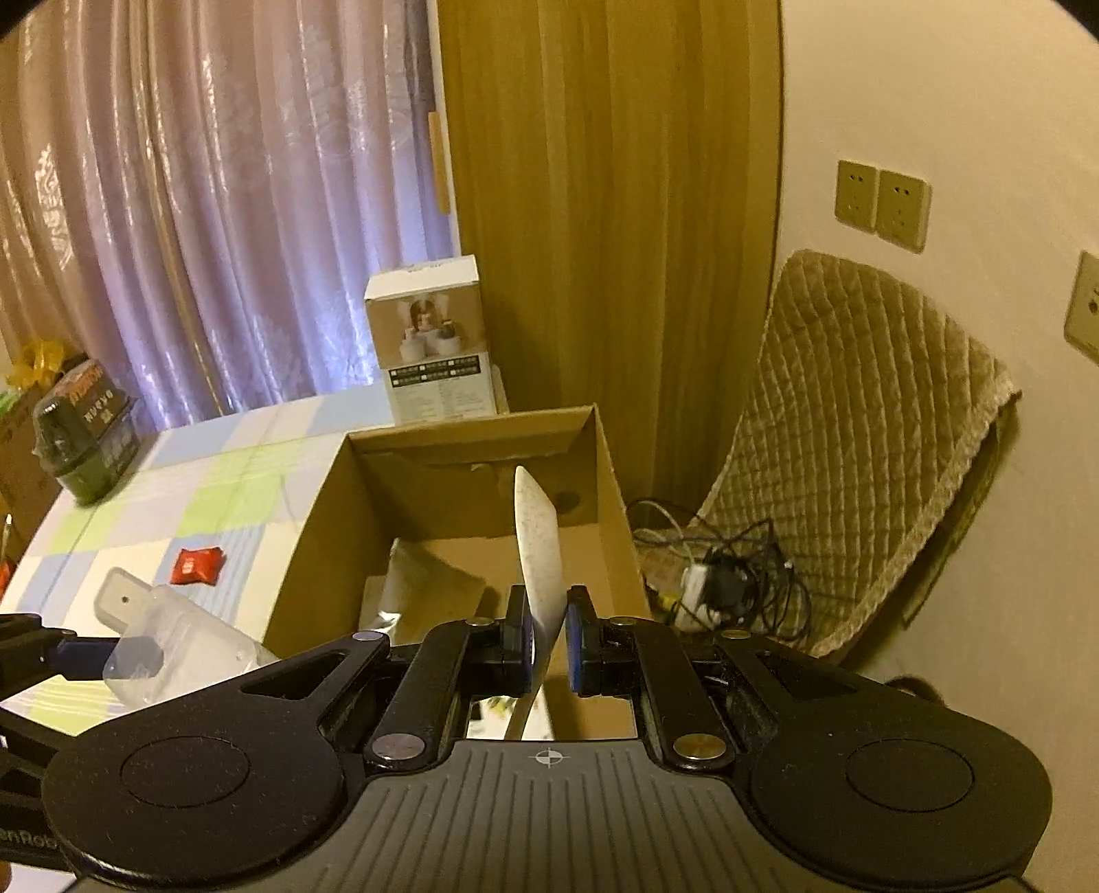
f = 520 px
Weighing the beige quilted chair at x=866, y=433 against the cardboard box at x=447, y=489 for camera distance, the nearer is the cardboard box.
